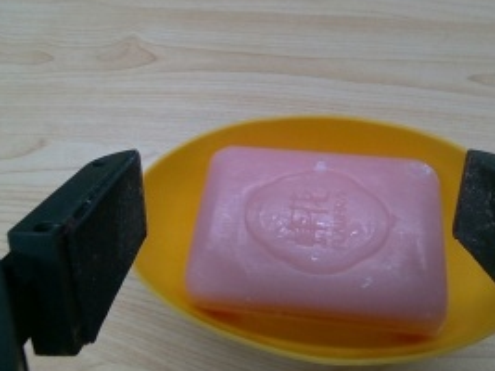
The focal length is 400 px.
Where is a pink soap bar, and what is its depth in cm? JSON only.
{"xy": [317, 245], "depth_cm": 12.0}
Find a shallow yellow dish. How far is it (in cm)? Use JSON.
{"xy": [330, 342], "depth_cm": 11.5}
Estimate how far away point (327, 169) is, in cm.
13.0
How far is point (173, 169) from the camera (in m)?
0.140
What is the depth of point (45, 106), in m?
0.228
